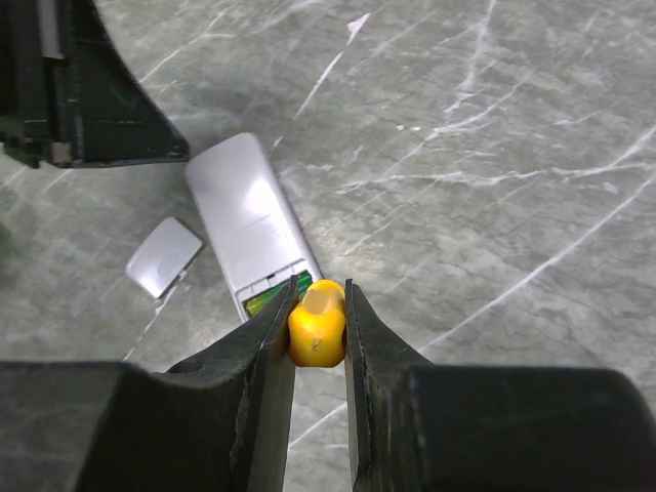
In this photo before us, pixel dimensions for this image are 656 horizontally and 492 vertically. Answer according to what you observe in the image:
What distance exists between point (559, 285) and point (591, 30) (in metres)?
0.17

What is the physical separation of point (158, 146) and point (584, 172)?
0.859 ft

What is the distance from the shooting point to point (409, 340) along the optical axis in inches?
9.31

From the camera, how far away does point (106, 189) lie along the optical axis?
0.30 metres

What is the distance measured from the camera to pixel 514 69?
0.27 m

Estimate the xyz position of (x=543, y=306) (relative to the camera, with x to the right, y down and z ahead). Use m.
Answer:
(0.119, 0.036, 0.228)

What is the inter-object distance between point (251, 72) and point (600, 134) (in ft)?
0.79

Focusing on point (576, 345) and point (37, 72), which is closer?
point (37, 72)

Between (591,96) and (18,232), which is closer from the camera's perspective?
(591,96)

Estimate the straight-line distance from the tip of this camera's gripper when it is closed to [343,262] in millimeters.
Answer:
106

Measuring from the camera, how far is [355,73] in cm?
28.6

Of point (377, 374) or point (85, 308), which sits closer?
point (377, 374)

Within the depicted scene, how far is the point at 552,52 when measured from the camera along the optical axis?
0.867 ft

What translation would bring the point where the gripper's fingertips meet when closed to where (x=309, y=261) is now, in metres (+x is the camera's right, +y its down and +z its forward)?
(-0.011, -0.008, 0.094)

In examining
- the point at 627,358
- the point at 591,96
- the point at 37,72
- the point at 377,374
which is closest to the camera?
the point at 377,374

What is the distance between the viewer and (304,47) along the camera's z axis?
29.8 centimetres

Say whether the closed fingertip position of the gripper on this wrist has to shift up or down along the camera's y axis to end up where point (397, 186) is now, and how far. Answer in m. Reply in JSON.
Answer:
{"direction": "up", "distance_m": 0.056}

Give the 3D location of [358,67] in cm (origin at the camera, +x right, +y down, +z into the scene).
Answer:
(1.6, -12.6, 28.7)

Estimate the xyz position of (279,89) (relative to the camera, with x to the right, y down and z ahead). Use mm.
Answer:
(-41, -112, 293)

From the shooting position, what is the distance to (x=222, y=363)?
0.261 ft

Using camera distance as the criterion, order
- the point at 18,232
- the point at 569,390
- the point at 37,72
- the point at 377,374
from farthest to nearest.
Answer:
the point at 18,232 > the point at 37,72 > the point at 377,374 > the point at 569,390

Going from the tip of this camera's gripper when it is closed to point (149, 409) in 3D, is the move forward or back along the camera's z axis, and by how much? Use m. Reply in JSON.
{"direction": "back", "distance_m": 0.107}

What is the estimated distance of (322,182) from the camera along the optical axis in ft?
0.89

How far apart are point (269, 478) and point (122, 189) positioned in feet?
0.86

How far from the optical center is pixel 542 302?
0.23 metres

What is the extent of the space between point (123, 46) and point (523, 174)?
1.068 feet

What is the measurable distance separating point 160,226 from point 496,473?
0.28m
